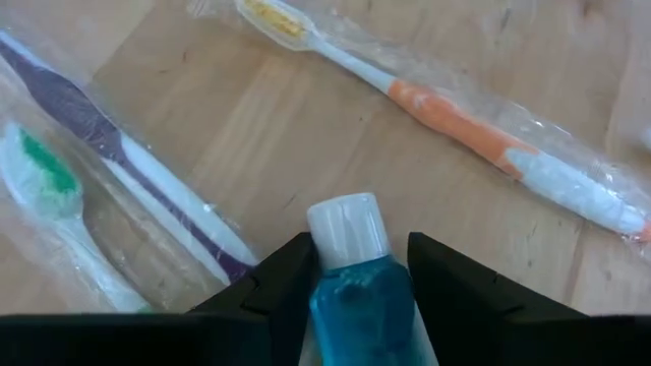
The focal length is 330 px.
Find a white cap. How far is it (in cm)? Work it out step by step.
Location: (344, 219)
Edges: (314, 240), (381, 220)
Apparent span = √((381 − 314)² + (240 − 220)²) = 70 px
Physical span ≈ 2.1 cm
Distance = focal length × physical span / apparent span = 330 × 2.1 / 70 = 9.9 cm
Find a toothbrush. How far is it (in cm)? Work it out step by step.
Location: (170, 201)
Edges: (109, 167), (134, 141)
Apparent span = √((134 − 109)² + (167 − 141)²) = 36 px
Physical span ≈ 1.1 cm
Distance = focal length × physical span / apparent span = 330 × 1.1 / 36 = 10.1 cm
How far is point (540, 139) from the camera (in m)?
0.129
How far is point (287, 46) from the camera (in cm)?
12.3
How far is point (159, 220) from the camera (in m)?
0.099
